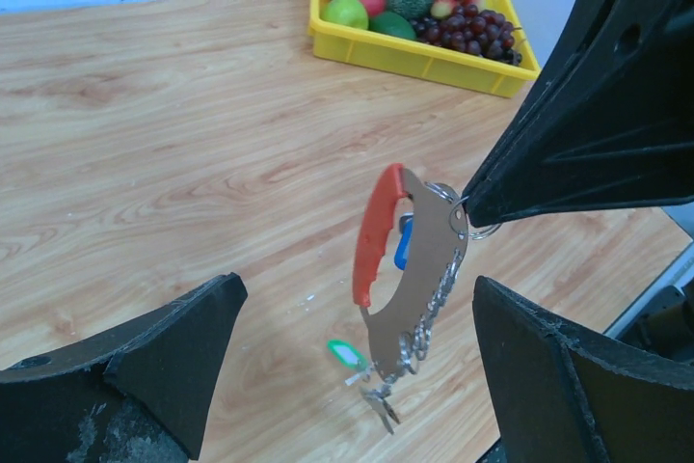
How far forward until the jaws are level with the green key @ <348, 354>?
Around 8.2 cm to go.
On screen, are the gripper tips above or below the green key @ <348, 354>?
The gripper tips appear above the green key @ <348, 354> in the picture.
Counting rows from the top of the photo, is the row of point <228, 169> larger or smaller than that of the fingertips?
The row number is smaller for point <228, 169>.
